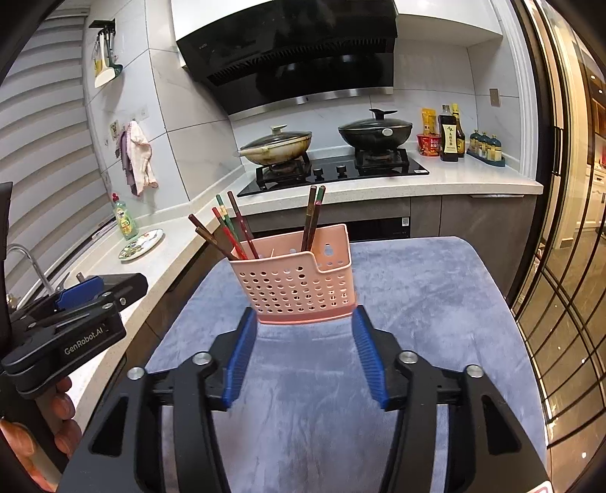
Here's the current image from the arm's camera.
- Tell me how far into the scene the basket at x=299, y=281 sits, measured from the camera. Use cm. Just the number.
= 35
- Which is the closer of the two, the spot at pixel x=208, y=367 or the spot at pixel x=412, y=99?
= spot at pixel x=208, y=367
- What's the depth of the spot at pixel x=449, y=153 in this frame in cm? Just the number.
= 85
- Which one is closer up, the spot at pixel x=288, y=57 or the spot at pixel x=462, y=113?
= spot at pixel x=288, y=57
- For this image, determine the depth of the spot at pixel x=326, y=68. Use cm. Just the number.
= 84
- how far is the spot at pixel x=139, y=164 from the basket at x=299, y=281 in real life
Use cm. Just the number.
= 85
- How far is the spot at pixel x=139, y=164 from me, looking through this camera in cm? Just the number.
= 72
